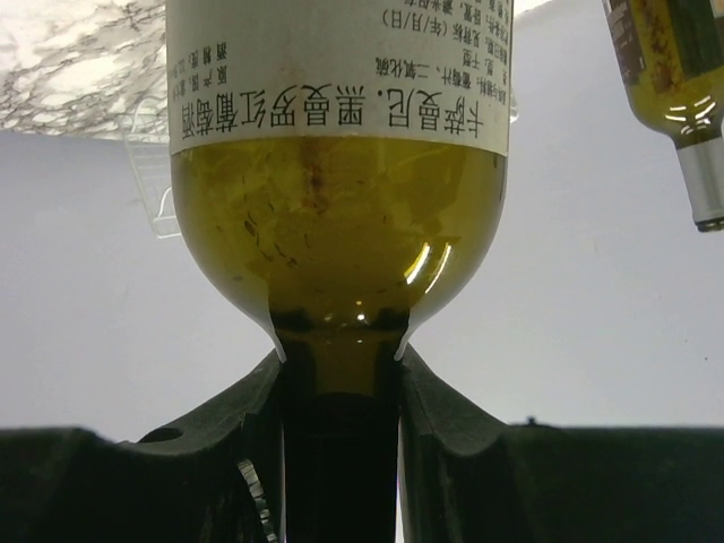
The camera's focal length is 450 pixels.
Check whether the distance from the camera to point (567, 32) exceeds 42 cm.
yep
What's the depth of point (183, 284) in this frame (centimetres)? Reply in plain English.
I'd say 67.2 cm.
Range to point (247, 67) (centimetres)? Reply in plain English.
It's about 7.9 cm away.
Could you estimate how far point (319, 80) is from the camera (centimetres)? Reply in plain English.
The depth is 7.7 cm.
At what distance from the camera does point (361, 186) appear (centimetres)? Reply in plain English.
Maybe 8.1 cm.
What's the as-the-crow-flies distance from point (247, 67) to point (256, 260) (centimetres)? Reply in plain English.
Around 3.5 cm, point to point.
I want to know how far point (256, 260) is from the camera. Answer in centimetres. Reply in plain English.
Estimated at 8.8 cm.
